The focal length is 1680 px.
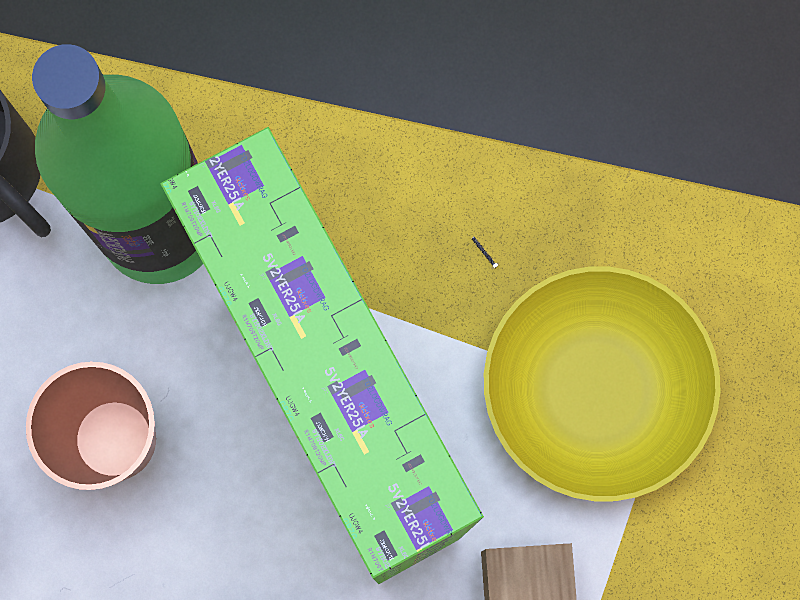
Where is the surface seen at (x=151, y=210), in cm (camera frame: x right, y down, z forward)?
(-12.9, -4.7, 87.0)

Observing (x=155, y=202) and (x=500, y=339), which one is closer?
(x=155, y=202)

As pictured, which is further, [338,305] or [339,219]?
[339,219]

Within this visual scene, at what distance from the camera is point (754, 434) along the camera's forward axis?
3.361 feet

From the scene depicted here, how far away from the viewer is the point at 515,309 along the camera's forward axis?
999 millimetres

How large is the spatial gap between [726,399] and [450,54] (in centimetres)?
108.0

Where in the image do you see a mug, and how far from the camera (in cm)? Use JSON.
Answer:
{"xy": [18, 170], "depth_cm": 100.1}

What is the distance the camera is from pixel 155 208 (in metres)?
0.87

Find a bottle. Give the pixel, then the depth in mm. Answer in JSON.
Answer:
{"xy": [114, 163], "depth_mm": 823}

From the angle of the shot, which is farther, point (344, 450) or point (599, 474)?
point (599, 474)

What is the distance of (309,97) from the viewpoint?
2.03 m

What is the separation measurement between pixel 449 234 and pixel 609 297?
10.7 centimetres

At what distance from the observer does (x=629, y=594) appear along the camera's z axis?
1.01 m

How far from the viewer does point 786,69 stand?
2.04 m

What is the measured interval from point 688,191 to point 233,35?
1.09 meters

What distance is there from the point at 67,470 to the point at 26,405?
0.08 metres

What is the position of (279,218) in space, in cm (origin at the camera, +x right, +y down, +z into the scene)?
(-5.4, -3.6, 74.9)

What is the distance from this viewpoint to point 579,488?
3.247ft

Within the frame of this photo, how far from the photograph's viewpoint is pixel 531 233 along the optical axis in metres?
1.05
